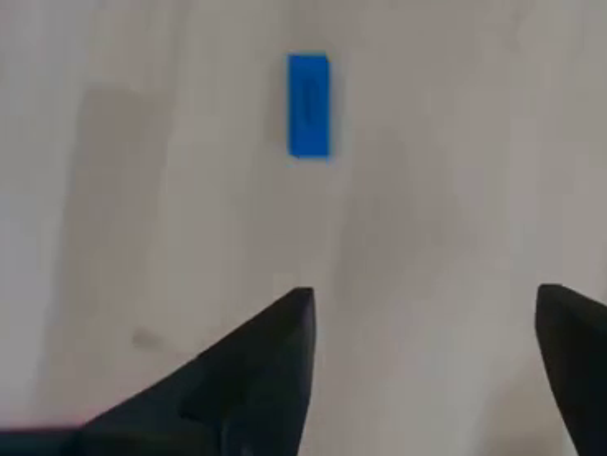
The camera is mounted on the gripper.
The distance separating pixel (546,160) and the blue eraser at (310,104) is roughly 12 cm.
The range from the camera to pixel (196,351) is 28 cm.
Along the camera's viewing axis, the blue eraser at (310,104) is 26 cm out.
Pixel (379,335) sits 27 cm from the camera.
As the crow flies, pixel (119,106) to pixel (196,351) is 13 cm.
